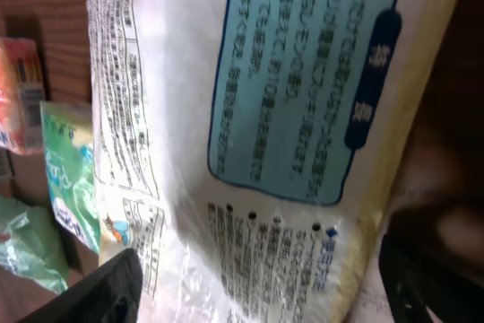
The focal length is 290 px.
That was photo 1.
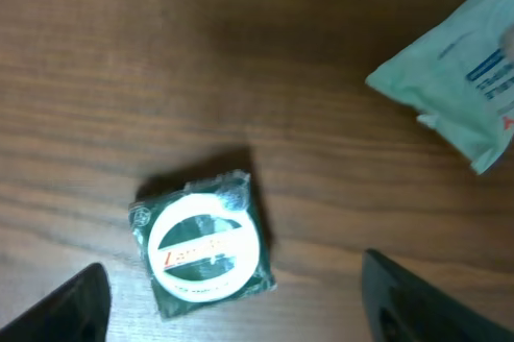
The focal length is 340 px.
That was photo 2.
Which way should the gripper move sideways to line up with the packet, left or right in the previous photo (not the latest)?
left
